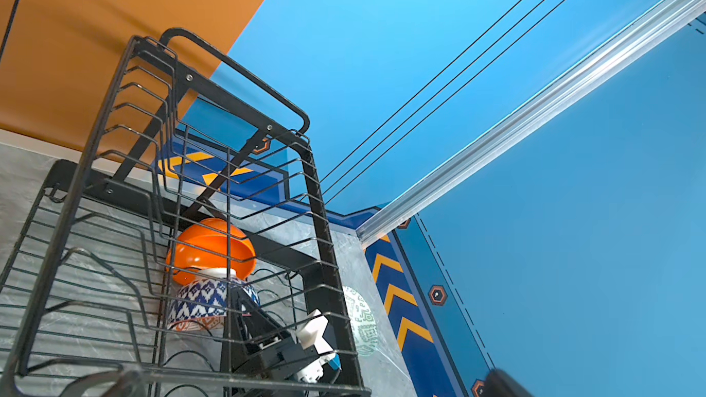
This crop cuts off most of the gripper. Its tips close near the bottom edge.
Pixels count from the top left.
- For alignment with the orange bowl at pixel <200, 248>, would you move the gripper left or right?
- left
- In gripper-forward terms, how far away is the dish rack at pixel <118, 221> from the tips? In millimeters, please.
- 319 mm
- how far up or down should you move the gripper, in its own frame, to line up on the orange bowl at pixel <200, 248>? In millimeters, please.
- 156 mm down
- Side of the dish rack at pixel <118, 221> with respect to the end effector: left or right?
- left
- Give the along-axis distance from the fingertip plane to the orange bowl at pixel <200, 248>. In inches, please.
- 11 in
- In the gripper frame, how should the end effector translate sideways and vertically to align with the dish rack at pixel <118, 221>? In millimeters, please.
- 247 mm left, 138 mm down
